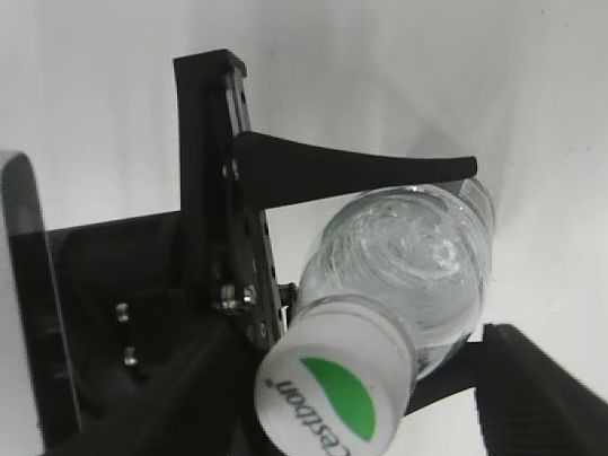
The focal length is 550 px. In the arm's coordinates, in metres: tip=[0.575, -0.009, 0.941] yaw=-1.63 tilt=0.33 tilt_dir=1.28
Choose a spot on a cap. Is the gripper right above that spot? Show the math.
Cap: pixel (335, 388)
Where the gripper would land: (358, 366)
Gap right in the picture ≈ -0.001 m
Gap up in the picture ≈ 0.002 m
Picture right, in the arm's axes = (cos(yaw), sin(yaw)) = (cos(-1.63), sin(-1.63)) = (-0.059, -0.998)
Picture up, in the arm's axes = (-sin(yaw), cos(yaw)) = (0.998, -0.059)
Move = gap right × picture right + gap up × picture up = -0.001 × (-0.059, -0.998) + 0.002 × (0.998, -0.059) = (0.002, 0.001) m
Goal = tip + move = (0.575, -0.009) + (0.002, 0.001) = (0.577, -0.008) m
Length of the move = √(0.002² + 0.001²) = 0.002 m
Lined up (within 0.02 m)? 0.002 < 0.02, so yes
